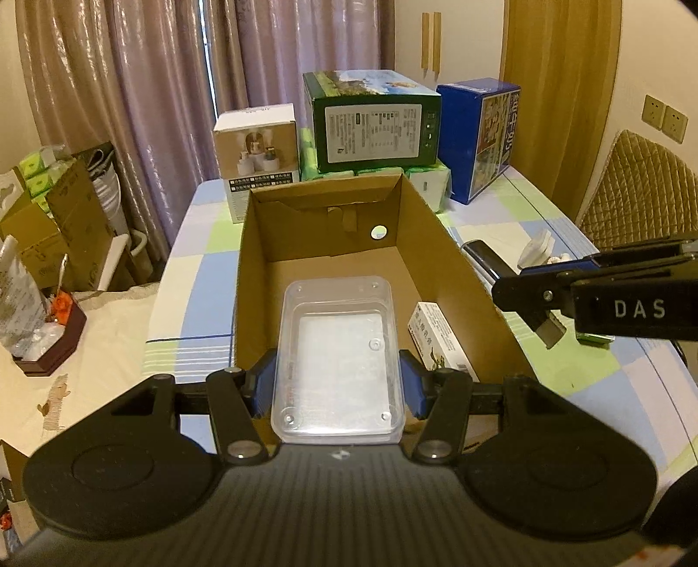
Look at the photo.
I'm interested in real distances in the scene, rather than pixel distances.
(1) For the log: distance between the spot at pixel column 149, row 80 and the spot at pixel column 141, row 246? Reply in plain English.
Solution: About 80 centimetres apart.
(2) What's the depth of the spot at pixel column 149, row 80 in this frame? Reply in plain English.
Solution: It's 107 centimetres away.
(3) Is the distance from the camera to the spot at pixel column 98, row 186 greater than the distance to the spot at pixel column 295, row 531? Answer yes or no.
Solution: yes
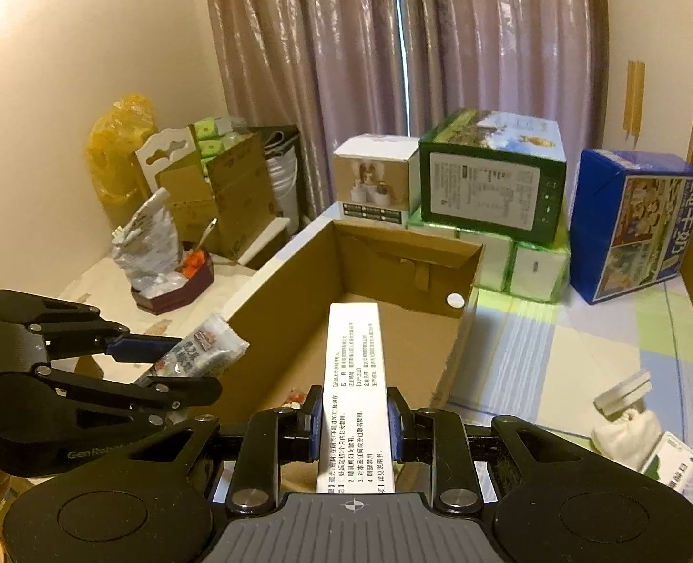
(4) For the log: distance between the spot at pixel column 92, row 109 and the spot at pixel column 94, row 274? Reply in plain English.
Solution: About 76 centimetres apart.
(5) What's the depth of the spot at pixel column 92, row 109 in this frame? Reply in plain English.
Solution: It's 116 centimetres away.
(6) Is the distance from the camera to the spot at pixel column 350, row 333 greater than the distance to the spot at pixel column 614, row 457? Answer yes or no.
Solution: no
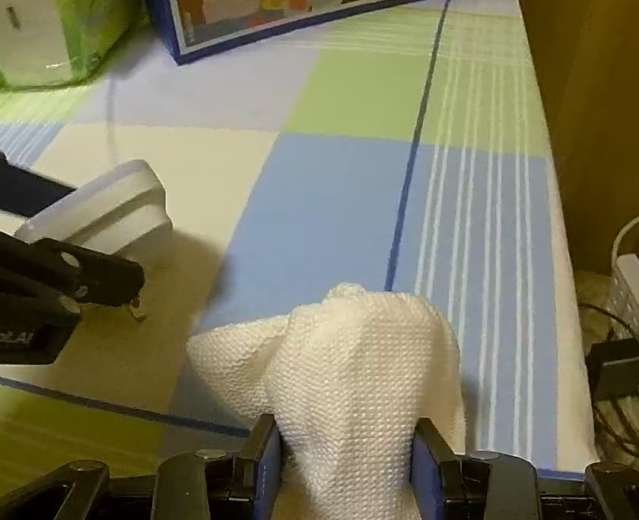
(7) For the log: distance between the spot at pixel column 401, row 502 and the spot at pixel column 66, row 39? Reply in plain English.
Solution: About 35 centimetres apart.
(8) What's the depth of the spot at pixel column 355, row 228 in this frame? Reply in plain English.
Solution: It's 26 centimetres away.
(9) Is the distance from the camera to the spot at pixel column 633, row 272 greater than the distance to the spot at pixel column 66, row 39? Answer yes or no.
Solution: yes
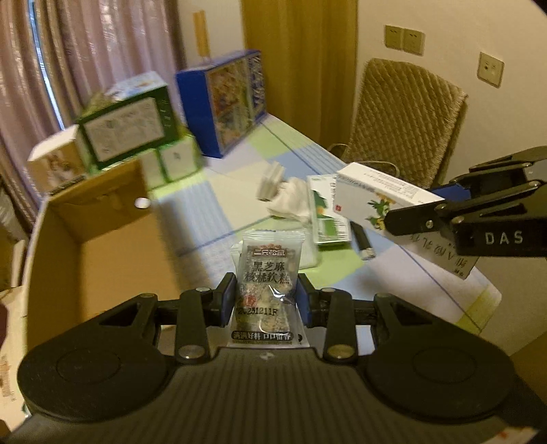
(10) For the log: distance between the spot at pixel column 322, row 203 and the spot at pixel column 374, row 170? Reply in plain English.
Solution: About 21 centimetres apart.
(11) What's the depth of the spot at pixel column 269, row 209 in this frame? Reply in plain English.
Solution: It's 44 centimetres away.
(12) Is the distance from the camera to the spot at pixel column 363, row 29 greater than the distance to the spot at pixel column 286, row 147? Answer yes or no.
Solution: yes
